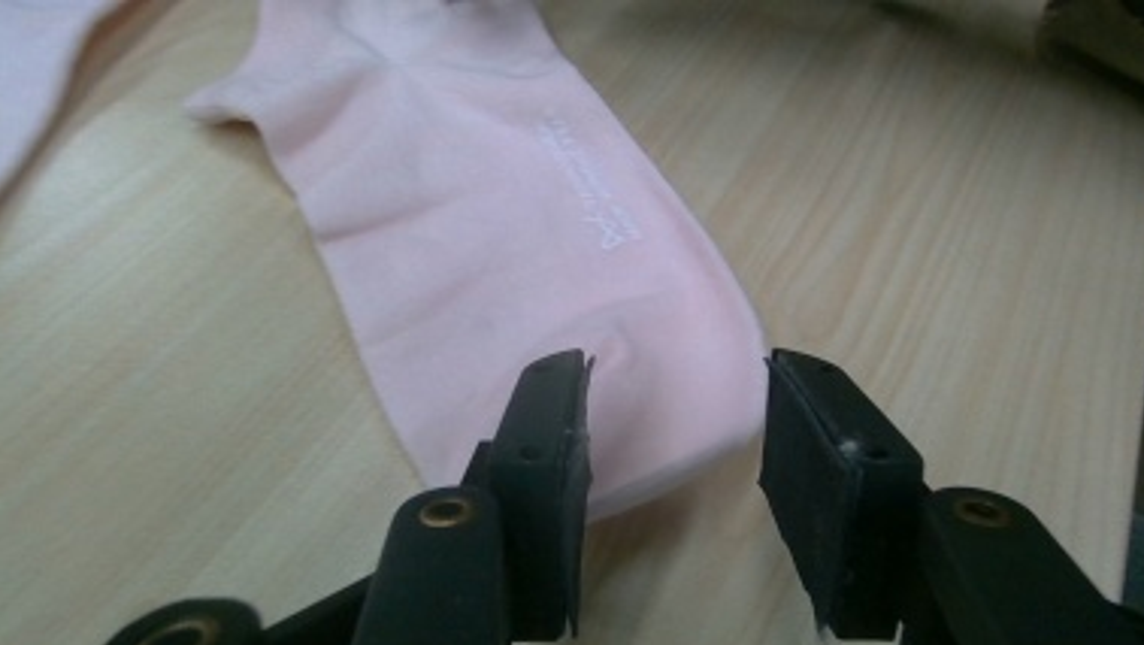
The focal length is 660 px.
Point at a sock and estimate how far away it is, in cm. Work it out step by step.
Position in the image: (512, 243)
Edges: (350, 319), (631, 141)
Apparent size = sqrt((631 - 350)^2 + (319 - 141)^2) = 333 px
Actual size: about 8.2 cm
Distance from the camera = focal length * actual size / apparent size = 660 * 8.2 / 333 = 16.3 cm
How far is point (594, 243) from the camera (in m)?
0.151
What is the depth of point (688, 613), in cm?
11.9
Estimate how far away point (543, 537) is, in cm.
7.2
